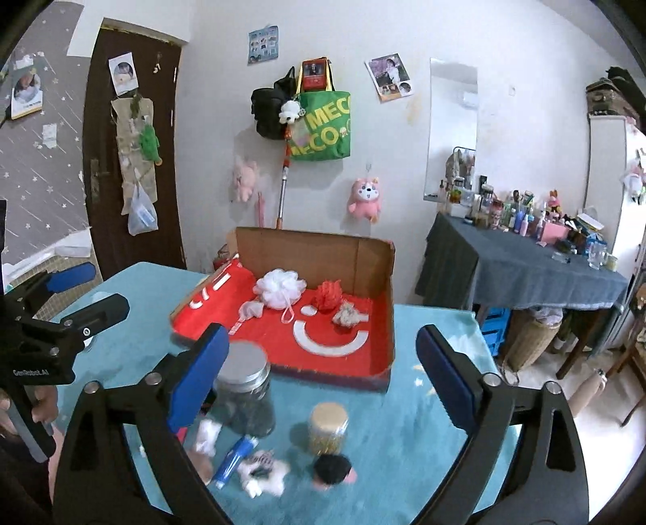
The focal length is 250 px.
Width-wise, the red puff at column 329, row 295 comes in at 2.3 inches.
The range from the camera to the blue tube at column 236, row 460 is 7.6 inches.
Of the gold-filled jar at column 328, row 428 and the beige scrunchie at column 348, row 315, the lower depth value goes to the gold-filled jar.
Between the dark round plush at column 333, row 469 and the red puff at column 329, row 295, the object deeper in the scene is the red puff.
